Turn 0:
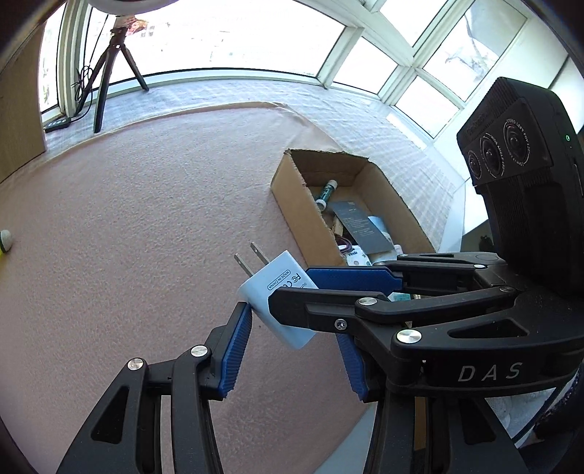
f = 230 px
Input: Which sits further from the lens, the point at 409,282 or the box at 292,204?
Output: The box at 292,204.
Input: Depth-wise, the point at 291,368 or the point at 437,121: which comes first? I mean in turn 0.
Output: The point at 291,368.
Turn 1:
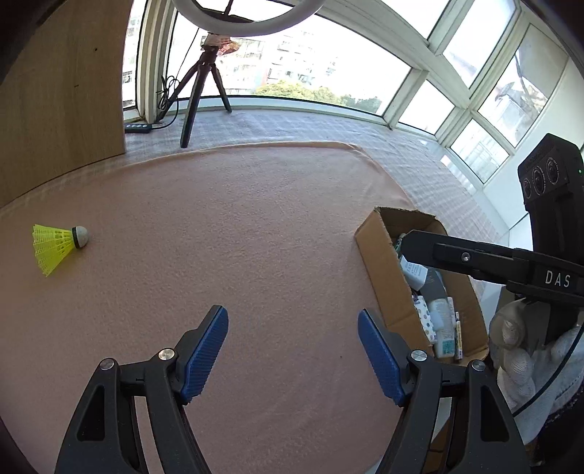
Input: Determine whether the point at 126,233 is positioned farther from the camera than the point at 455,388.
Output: Yep.
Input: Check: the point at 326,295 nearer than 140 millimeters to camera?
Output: Nope.
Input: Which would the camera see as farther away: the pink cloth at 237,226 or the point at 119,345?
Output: The pink cloth at 237,226.
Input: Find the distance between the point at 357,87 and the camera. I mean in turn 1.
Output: 629 millimeters.
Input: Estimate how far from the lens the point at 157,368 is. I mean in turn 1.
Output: 62 millimeters.
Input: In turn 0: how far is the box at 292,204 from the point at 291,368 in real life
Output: 176 millimeters.
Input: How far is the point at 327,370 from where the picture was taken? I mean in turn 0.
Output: 202 millimeters.
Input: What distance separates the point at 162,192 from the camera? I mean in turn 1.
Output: 272 millimeters.
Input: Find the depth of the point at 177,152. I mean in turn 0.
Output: 272 millimeters.
